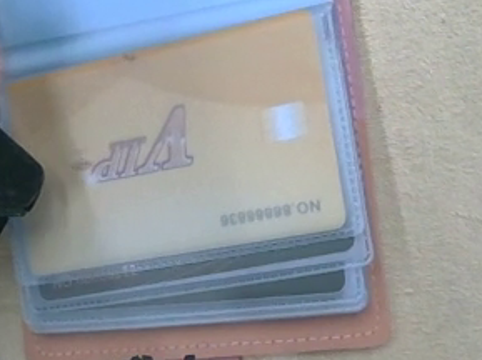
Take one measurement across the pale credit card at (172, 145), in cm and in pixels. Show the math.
True span ~ 5.4 cm
Endpoints: (156, 47), (190, 252)
Span in the image = sqrt((190 - 156)**2 + (252 - 47)**2) = 208 px
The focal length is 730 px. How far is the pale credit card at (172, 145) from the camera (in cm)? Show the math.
Depth = focal length * true span / span in the image = 730 * 5.4 / 208 = 19.0 cm
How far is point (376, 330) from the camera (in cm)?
18.9
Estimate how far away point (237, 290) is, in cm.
18.2
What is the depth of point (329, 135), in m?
0.174
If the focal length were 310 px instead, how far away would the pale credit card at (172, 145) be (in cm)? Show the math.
Depth = focal length * true span / span in the image = 310 * 5.4 / 208 = 8.0 cm
